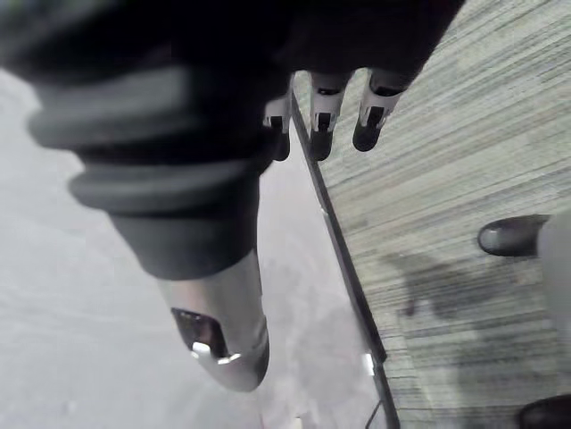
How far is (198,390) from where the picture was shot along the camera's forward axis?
9.78 inches

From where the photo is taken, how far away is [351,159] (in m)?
0.702

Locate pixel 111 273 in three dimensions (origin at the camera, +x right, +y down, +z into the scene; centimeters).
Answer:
(-13.9, 4.1, 22.3)

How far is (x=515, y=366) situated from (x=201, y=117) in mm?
699

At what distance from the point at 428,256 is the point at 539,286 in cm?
18.6

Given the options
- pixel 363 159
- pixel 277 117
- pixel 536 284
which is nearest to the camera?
pixel 277 117

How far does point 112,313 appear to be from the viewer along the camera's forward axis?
0.704ft

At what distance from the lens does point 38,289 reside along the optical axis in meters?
0.183

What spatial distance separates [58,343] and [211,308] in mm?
184

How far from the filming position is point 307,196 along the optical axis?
0.598 m

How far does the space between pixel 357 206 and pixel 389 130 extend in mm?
198

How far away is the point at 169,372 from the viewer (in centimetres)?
23.4

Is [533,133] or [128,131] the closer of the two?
[128,131]

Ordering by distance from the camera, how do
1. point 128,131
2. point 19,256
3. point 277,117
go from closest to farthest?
1. point 128,131
2. point 277,117
3. point 19,256

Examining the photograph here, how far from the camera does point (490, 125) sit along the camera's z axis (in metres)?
0.534

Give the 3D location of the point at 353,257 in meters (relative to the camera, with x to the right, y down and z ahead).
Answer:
(0.194, 0.086, 0.685)

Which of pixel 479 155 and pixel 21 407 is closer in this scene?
pixel 21 407

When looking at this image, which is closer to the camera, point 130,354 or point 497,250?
point 130,354

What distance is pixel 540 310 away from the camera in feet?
1.557

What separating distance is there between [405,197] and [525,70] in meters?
0.318

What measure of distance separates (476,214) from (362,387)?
0.407 meters

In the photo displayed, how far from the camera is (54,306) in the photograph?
18.7 centimetres

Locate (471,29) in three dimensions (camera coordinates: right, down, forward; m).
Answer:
(0.410, -0.412, 0.557)
